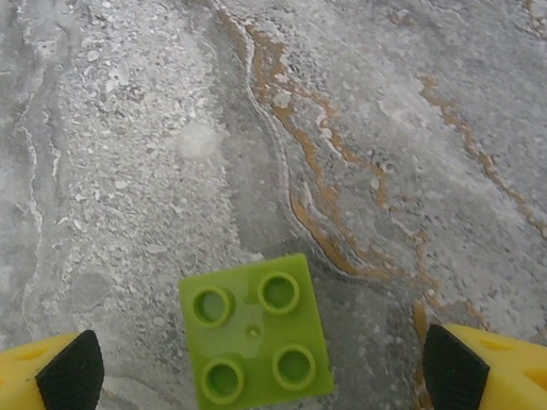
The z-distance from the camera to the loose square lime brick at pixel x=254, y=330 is 3.8 in.
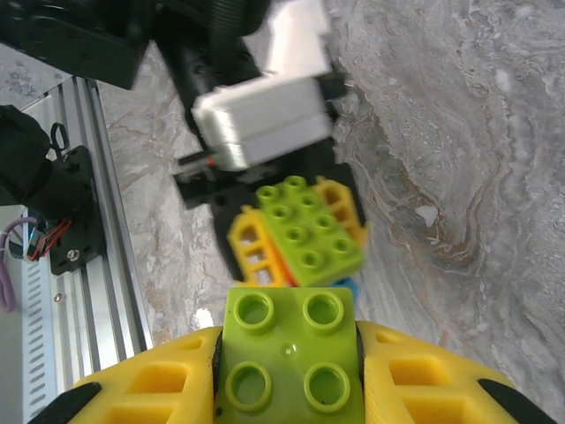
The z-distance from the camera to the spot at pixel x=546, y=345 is 9.8 in.
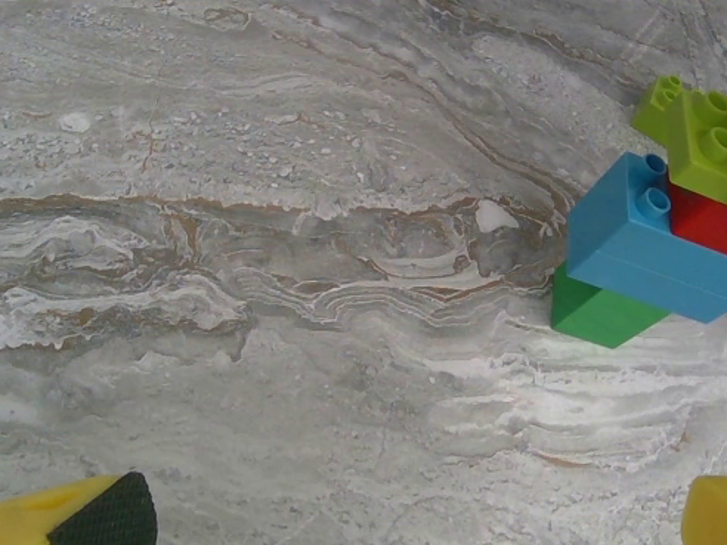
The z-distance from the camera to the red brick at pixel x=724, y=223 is 6.7 in.
